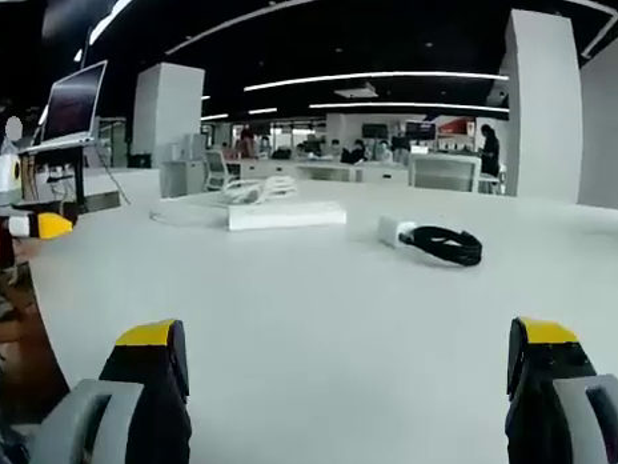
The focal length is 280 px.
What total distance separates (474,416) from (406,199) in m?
0.737

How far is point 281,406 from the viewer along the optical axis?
0.132 m

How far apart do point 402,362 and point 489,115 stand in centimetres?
530.9

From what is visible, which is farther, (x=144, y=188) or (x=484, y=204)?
(x=144, y=188)

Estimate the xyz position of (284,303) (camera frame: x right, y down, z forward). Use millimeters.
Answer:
(-22, 63, 242)

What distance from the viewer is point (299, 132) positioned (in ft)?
15.407

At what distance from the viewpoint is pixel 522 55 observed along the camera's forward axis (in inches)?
63.16

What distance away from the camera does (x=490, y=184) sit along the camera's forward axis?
7.280 ft

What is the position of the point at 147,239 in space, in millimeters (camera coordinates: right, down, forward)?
(-254, 17, 390)

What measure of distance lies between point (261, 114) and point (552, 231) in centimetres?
499.2

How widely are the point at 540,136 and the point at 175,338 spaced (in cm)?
278.8

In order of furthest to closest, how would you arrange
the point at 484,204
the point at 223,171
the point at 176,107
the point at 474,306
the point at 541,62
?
the point at 176,107 → the point at 223,171 → the point at 541,62 → the point at 484,204 → the point at 474,306

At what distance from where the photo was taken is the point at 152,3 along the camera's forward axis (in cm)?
215.3

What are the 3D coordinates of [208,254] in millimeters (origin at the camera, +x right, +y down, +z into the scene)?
(-130, 30, 348)

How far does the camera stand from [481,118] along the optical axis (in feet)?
13.126

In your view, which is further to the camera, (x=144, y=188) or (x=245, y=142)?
(x=245, y=142)

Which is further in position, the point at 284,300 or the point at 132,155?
the point at 132,155

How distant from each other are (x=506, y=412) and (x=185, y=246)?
1.291 feet

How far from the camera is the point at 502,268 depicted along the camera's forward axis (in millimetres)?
284

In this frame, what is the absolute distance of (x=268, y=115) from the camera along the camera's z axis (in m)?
4.699

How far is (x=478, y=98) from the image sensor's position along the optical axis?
12.751 ft

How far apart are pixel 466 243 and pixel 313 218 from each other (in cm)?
25.0

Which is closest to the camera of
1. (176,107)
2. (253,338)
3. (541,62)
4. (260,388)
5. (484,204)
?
(260,388)
